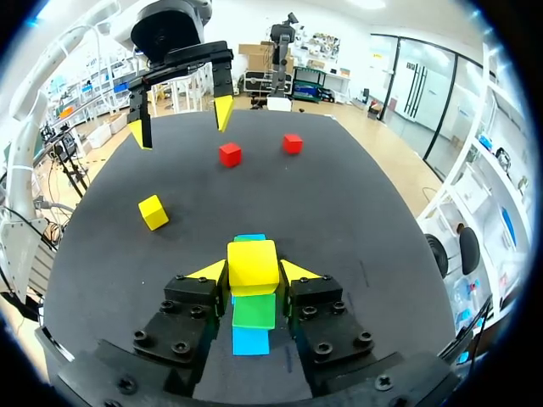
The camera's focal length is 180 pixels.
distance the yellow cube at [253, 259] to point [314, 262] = 126mm
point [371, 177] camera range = 332mm
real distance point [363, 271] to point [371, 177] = 225mm
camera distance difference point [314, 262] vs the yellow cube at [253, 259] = 96mm
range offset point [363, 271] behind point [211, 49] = 47mm
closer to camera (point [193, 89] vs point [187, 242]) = point [187, 242]
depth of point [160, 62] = 145mm
